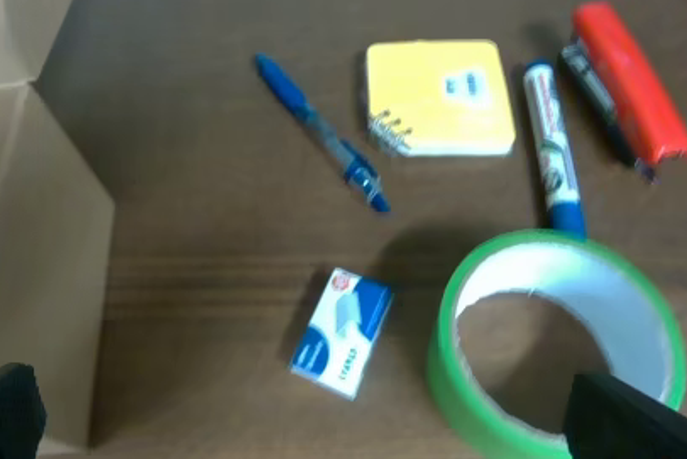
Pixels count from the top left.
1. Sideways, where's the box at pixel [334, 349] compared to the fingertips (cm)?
1.2 centimetres to the right
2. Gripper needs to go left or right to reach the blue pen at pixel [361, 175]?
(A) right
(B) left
(A)
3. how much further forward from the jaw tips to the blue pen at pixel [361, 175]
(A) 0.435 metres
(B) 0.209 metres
(B)
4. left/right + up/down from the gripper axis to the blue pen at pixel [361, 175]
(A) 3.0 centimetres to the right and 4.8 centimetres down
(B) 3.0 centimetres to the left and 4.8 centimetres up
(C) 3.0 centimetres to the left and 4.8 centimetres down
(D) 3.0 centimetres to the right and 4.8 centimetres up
(A)
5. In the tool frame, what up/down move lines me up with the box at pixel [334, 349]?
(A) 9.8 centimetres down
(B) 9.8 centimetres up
(A)
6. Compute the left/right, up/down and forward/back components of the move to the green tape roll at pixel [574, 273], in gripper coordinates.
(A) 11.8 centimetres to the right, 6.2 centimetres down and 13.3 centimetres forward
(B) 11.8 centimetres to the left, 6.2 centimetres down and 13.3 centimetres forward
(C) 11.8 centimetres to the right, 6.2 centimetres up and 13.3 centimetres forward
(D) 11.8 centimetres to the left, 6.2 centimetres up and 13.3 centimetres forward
(A)
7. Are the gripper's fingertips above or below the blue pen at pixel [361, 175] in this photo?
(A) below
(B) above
(A)
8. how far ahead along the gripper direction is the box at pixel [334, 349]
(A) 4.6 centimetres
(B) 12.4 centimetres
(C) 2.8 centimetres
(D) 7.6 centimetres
(B)
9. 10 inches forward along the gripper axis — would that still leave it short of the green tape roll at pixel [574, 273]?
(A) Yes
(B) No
(B)
